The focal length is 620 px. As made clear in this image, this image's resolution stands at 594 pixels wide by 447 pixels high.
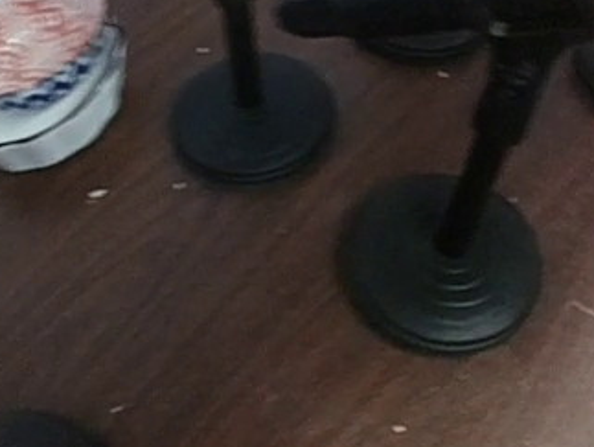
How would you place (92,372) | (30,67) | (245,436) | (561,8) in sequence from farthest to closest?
(30,67)
(92,372)
(245,436)
(561,8)

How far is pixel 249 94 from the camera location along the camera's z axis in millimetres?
383

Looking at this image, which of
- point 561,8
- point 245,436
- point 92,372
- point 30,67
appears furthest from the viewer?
point 30,67

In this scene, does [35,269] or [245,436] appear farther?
[35,269]

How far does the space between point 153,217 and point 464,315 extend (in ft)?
0.643

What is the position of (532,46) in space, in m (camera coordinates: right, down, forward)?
(0.076, -0.059, 0.188)

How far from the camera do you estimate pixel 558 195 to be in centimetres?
37.0

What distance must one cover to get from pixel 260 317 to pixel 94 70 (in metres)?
0.196

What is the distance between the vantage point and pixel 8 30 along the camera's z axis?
422 millimetres

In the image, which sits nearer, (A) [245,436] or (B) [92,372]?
(A) [245,436]

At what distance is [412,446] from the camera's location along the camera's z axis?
0.299m

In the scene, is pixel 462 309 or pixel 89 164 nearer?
pixel 462 309

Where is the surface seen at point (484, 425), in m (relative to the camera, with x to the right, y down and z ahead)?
(0.096, 0.106, 0.300)

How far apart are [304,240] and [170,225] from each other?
0.275ft

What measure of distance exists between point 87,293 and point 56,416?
0.079 metres

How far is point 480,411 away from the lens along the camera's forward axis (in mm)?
305

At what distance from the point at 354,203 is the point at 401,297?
7.5cm

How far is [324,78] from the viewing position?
0.432 m

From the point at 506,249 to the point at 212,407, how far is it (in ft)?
0.606

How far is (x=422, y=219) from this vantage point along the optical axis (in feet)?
1.138

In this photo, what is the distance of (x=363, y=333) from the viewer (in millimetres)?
332

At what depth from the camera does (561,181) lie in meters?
0.375

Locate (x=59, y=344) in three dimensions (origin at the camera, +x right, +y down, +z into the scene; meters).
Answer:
(-0.140, 0.069, 0.341)
